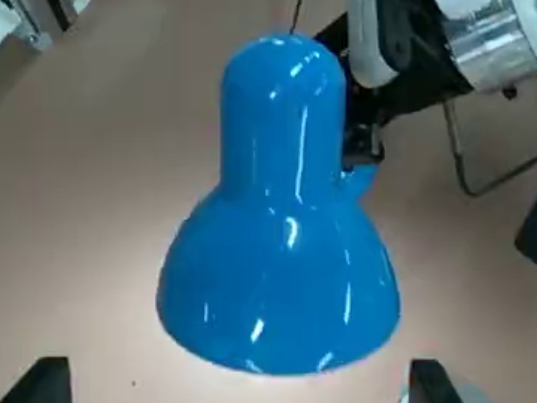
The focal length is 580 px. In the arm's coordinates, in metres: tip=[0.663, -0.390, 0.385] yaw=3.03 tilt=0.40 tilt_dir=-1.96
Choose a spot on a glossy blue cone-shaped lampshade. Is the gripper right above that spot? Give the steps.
Glossy blue cone-shaped lampshade: pixel (276, 282)
Going straight down, the gripper lands at: (234, 355)
Gap right in the picture ≈ 0.016 m
Gap up in the picture ≈ 0.029 m
Picture right, in the arm's axes = (cos(yaw), sin(yaw)) = (cos(3.03), sin(3.03)) = (-0.994, 0.111)
Picture up, in the arm's axes = (-sin(yaw), cos(yaw)) = (-0.111, -0.994)
Move = gap right * picture right + gap up * picture up = 0.016 * (-0.994, 0.111) + 0.029 * (-0.111, -0.994) = (-0.019, -0.027) m
Target = tip + move = (0.663, -0.390) + (-0.019, -0.027) = (0.644, -0.417) m
Length of the move = sqrt((-0.019)^2 + (-0.027)^2) = 0.033 m
Lined up (within 0.02 m)? 0.033 >= 0.02, so no
